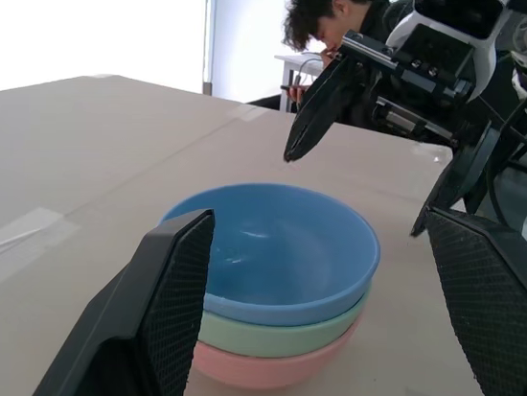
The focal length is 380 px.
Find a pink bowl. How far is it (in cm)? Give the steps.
Pixel: (243, 372)
Edge pixels: (200, 371), (341, 348)
Apparent size = √((341 - 200)² + (371 - 348)²) = 143 px
Actual size ≈ 7.9 cm
Depth = focal length · actual size / apparent size = 380 · 7.9 / 143 = 21.0 cm
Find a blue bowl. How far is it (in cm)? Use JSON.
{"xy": [295, 255], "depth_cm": 27.4}
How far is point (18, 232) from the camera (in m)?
0.34
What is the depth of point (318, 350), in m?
0.20
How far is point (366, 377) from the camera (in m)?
0.25
